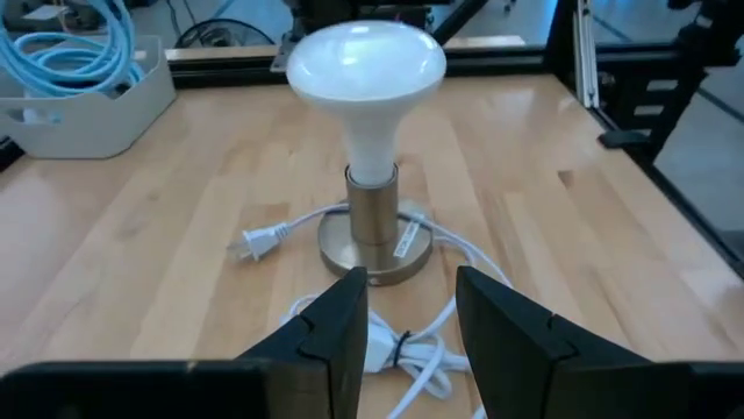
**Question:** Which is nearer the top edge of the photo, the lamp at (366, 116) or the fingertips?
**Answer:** the lamp at (366, 116)

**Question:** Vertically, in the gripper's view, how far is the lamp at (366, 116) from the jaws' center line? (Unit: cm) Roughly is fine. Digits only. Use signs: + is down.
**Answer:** -3

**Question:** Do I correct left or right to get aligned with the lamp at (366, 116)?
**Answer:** left

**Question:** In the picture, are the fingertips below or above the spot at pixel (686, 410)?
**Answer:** above

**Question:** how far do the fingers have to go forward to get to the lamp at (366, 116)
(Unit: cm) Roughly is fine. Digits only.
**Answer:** 11

